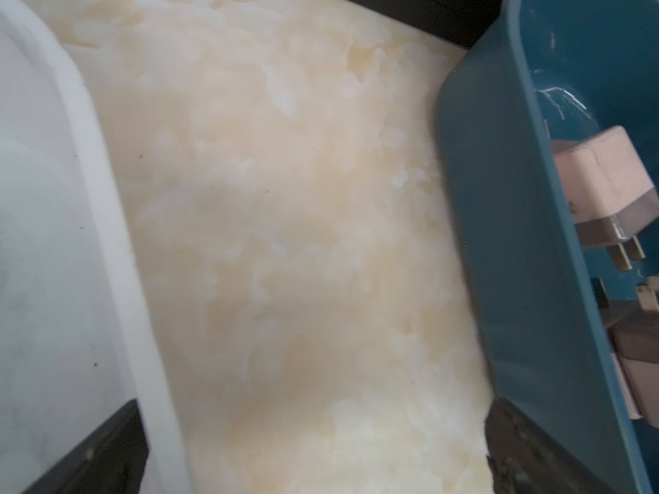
Question: Depth ordering question: the surface at 227,416 in front of the surface at 575,196 relative to the camera?
[A] Yes [B] No
Answer: A

Question: Please report the distance between the lens and the surface at 485,457.
[A] 29.8 in [B] 3.2 in [C] 14.1 in [D] 6.7 in
Answer: D

Question: The surface at 400,304 is how far from the camera?
[A] 3.2 in [B] 6.6 in
Answer: B

Question: The surface at 41,489 closer than 1 in to the lens?
[A] Yes [B] No
Answer: B

Question: So how far away from us is the surface at 174,121 in this picture?
[A] 1.4 in [B] 5.6 in [C] 0.7 in [D] 2.8 in
Answer: B

Question: Distance of the surface at 174,121 relative to the surface at 41,489?
[A] 4.7 in [B] 8.4 in
Answer: A

Question: Straight-line distance, the surface at 575,196 to the surface at 400,304?
[A] 14.1 in [B] 3.6 in [C] 9.0 in [D] 5.7 in
Answer: B

